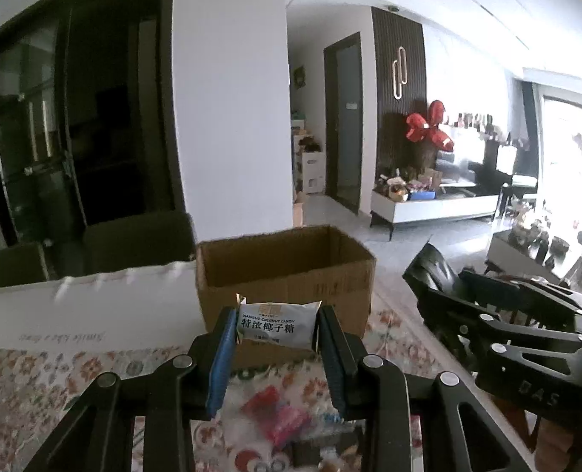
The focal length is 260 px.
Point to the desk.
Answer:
[67,311]

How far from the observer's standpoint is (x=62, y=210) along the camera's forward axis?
1.148m

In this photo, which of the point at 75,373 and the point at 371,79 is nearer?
the point at 75,373

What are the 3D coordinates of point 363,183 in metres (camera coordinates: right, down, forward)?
(0.776, -0.564, 2.687)

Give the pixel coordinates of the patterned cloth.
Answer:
(46, 383)

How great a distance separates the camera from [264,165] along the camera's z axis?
4.465 ft

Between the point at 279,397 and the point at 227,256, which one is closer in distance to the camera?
the point at 279,397

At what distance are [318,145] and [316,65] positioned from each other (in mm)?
1204

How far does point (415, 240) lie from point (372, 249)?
53.1cm

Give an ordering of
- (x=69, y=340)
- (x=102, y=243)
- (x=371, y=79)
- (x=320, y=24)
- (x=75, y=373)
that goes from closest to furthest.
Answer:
(x=75, y=373) < (x=69, y=340) < (x=102, y=243) < (x=371, y=79) < (x=320, y=24)

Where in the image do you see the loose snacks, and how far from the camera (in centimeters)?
(297, 430), 24.9 centimeters

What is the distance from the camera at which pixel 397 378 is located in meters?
0.065

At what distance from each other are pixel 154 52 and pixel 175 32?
0.182 metres

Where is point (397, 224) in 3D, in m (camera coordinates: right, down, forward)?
(0.992, -0.112, 2.286)

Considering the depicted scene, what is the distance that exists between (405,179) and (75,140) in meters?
2.696

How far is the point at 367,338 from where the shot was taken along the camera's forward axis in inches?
15.69

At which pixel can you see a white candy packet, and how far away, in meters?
(277, 329), 0.118 meters

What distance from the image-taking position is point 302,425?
0.835 ft

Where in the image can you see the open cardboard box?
(284, 268)

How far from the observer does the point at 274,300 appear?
30.1 cm

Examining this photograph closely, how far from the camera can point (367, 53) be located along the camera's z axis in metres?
2.055

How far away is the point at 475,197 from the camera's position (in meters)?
2.502
